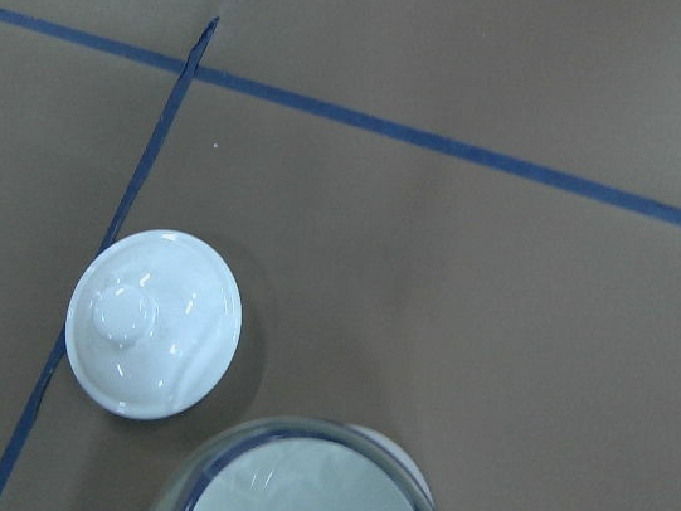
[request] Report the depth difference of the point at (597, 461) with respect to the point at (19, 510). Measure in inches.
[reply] -1.9
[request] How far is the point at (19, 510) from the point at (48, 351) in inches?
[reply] 3.7
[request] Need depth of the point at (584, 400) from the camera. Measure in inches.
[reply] 11.9
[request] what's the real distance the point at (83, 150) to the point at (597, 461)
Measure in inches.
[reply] 14.3
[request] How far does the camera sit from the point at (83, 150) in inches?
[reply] 15.5
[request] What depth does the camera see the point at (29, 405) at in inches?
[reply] 14.0
